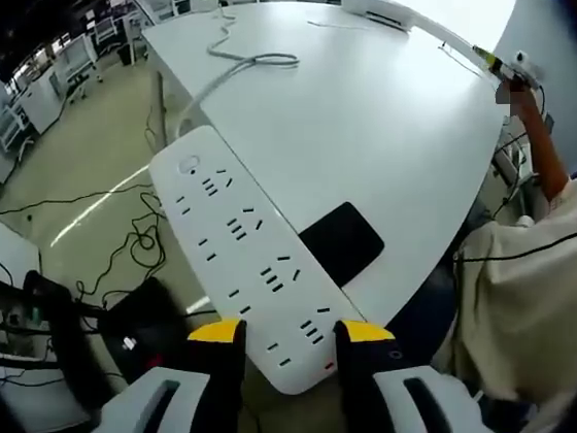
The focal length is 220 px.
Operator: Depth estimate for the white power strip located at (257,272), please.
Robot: 13.5 centimeters
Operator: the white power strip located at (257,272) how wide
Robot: 7.1 centimeters
